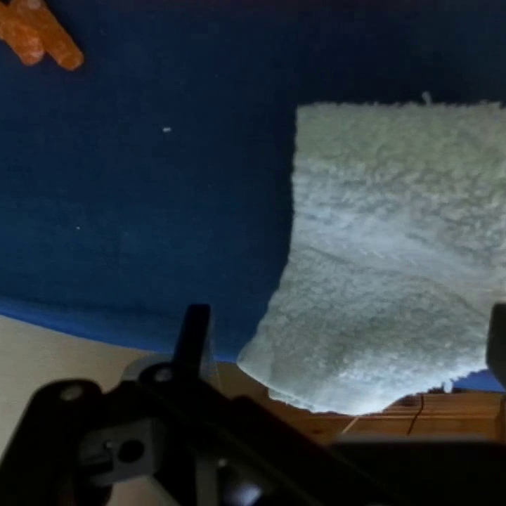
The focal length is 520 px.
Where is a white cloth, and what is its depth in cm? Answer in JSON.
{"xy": [450, 218], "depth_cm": 15.0}
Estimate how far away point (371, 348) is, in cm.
17.8
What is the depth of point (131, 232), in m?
0.222
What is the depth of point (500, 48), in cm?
16.0
